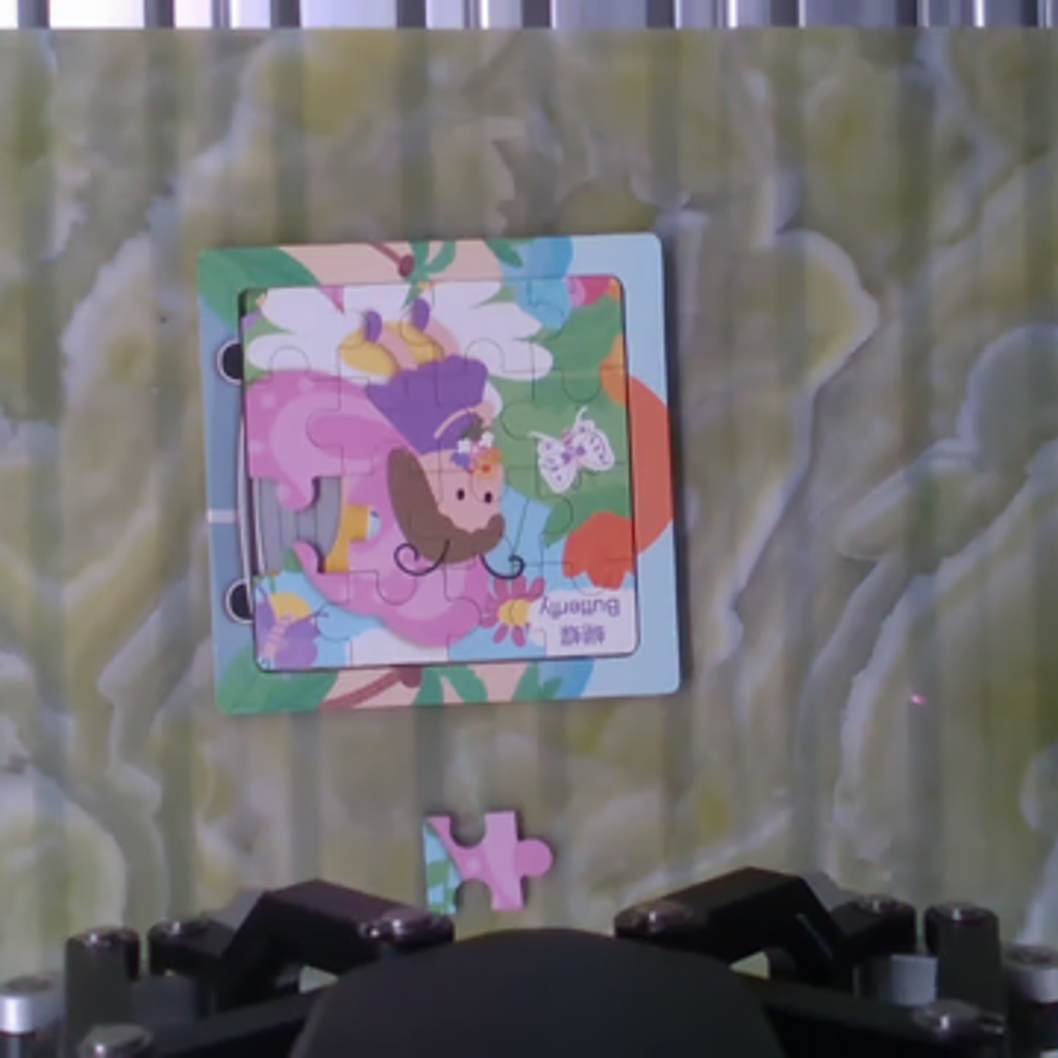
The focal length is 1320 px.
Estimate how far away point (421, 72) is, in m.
0.424
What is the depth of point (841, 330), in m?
0.426
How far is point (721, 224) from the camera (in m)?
0.425
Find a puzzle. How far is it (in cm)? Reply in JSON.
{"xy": [436, 371], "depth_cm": 41.8}
